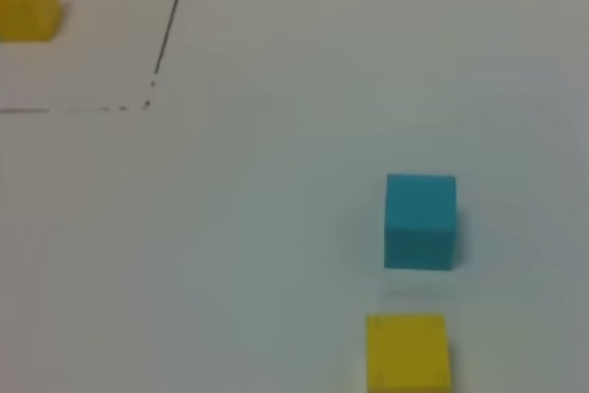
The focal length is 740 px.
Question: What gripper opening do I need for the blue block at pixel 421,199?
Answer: 3.9 cm

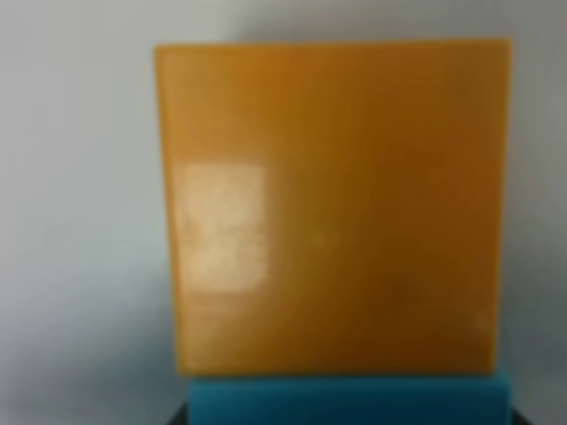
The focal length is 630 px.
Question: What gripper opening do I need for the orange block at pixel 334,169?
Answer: 4.5 cm

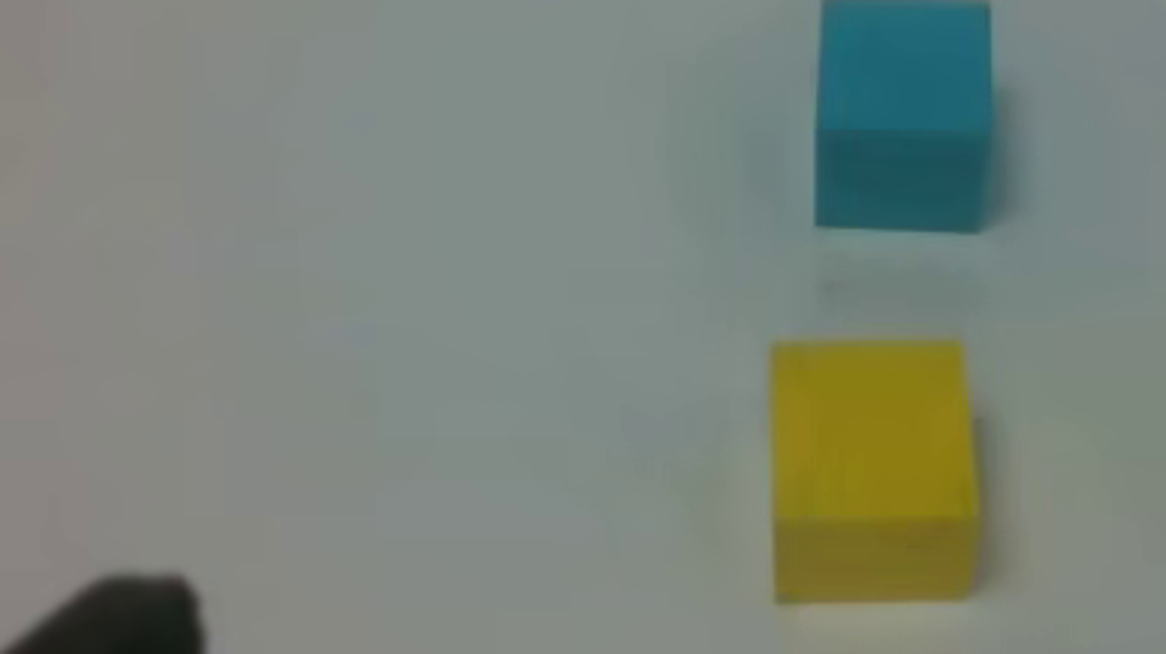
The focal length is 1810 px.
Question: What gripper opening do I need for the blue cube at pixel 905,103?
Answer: 3.9 cm

